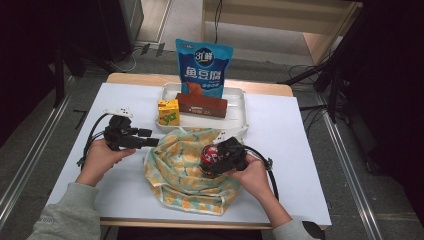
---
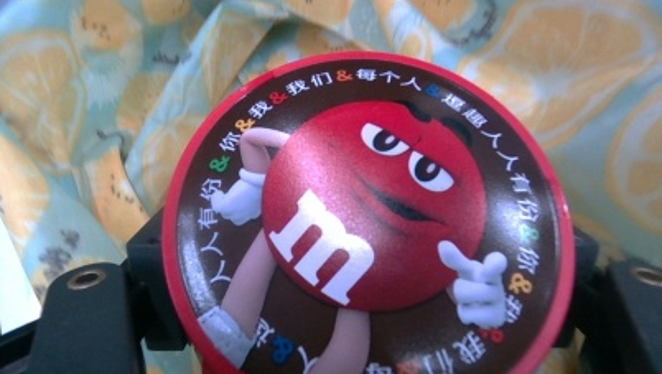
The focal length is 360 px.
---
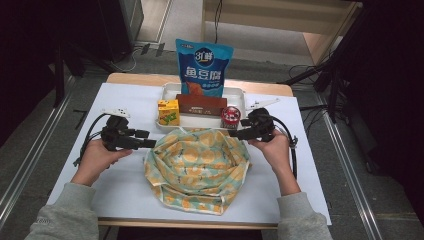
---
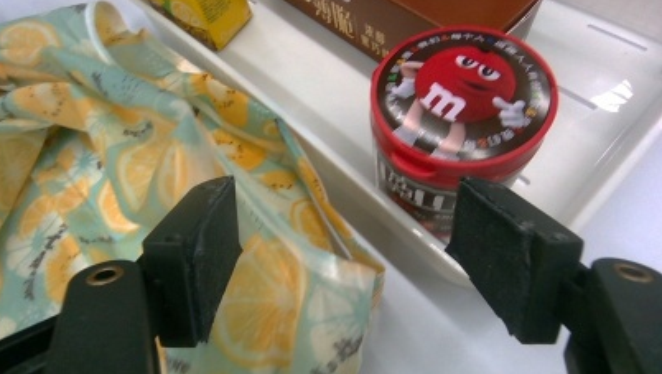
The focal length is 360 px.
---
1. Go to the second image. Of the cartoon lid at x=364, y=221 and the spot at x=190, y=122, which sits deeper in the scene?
The farther one is the spot at x=190, y=122.
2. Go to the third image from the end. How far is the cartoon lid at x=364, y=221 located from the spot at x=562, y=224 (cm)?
~3.7 centimeters
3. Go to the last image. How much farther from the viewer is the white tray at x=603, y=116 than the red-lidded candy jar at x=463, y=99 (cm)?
Looks like 7.5 centimeters.
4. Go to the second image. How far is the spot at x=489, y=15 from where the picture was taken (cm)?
11.8 centimeters or so.
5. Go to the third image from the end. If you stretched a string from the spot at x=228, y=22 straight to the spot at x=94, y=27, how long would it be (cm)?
5.5 centimeters or so.
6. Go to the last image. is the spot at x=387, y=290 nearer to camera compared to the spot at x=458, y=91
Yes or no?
No.
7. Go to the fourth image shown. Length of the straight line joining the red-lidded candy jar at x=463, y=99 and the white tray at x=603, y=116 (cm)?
Just about 13.0 centimeters.
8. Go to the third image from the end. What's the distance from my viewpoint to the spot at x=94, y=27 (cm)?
The depth is 14.0 centimeters.
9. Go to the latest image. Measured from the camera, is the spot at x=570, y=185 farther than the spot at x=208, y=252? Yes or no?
Yes.
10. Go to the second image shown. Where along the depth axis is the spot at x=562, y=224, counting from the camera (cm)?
The depth is 6.7 centimeters.
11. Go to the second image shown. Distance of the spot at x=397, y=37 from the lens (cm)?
Close to 12.5 centimeters.
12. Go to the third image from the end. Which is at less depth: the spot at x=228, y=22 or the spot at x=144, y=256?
Should be the spot at x=144, y=256.
